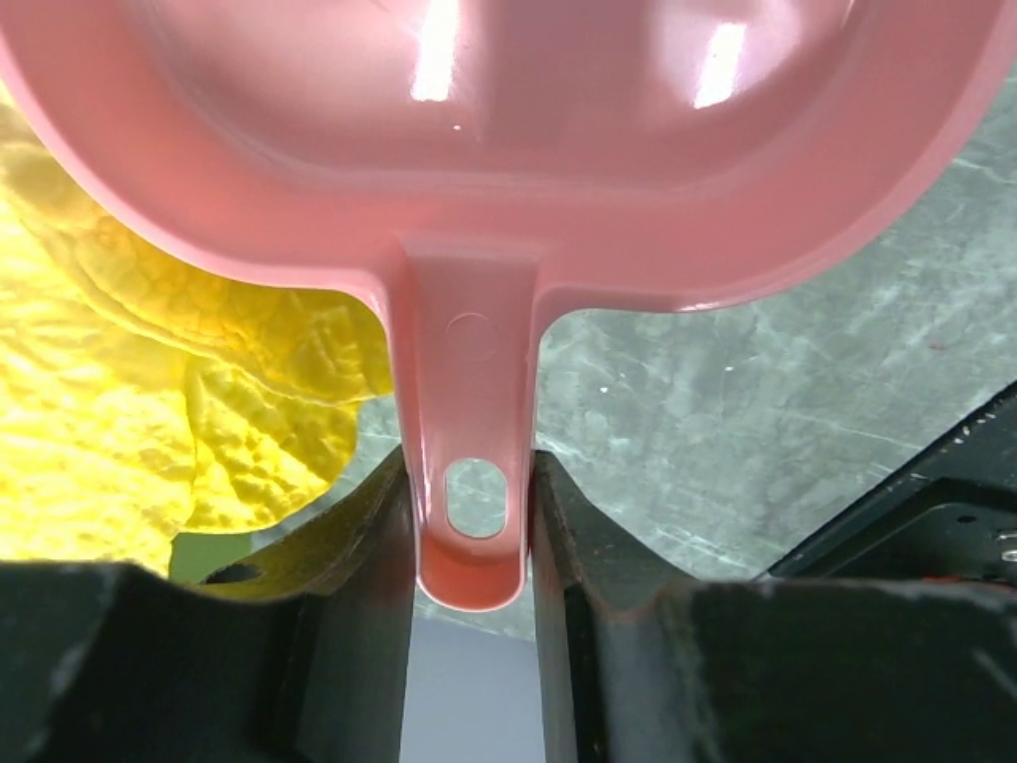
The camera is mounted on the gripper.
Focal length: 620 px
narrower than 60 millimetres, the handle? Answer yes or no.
Yes

